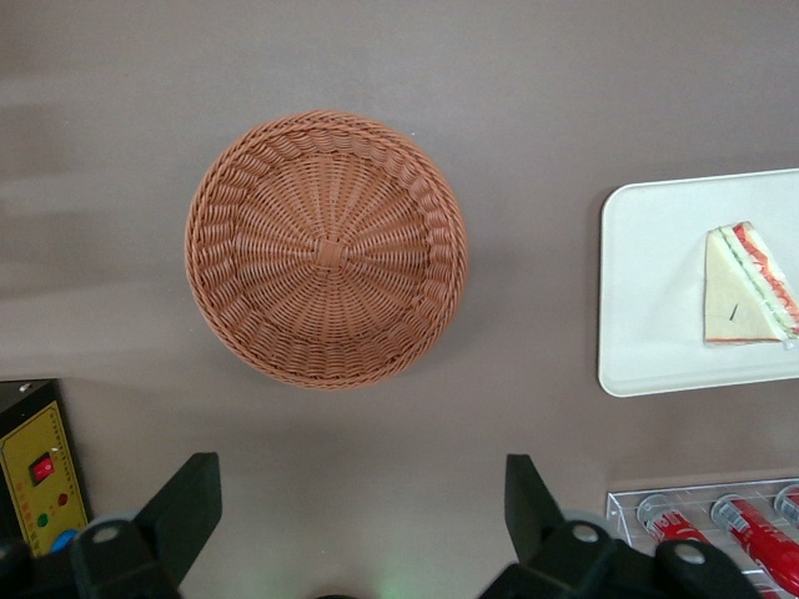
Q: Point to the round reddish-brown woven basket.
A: 327,247
